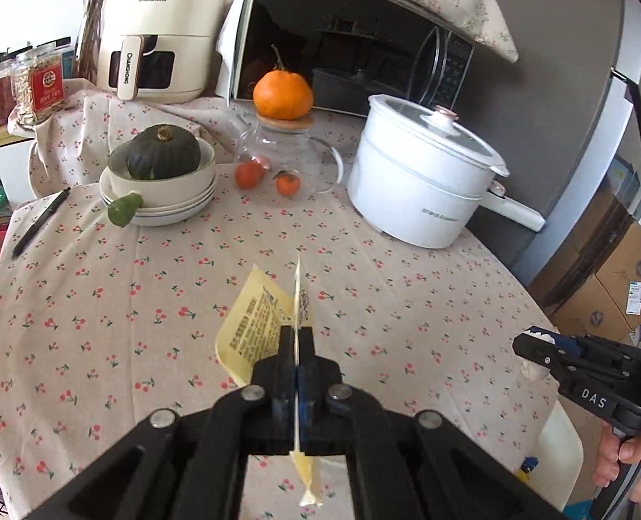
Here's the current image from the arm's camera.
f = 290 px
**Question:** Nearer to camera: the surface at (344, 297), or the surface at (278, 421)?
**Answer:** the surface at (278, 421)

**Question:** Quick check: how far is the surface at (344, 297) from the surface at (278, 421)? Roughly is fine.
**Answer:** 0.26 metres

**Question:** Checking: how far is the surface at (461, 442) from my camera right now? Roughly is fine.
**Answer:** 0.06 metres

